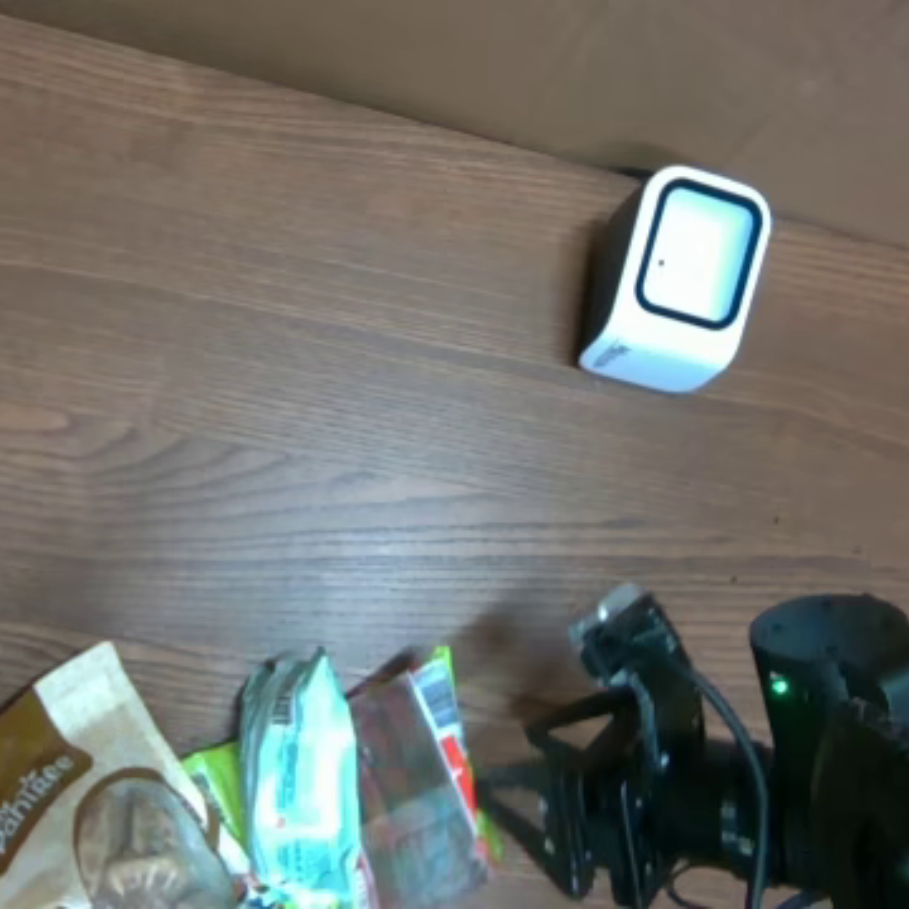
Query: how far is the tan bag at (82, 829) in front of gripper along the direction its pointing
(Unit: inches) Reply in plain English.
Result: The tan bag: 8.3 inches.
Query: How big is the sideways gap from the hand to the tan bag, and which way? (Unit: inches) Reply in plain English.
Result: Roughly 5.7 inches left.
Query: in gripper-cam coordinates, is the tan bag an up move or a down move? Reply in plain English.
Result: Down from the camera's view.
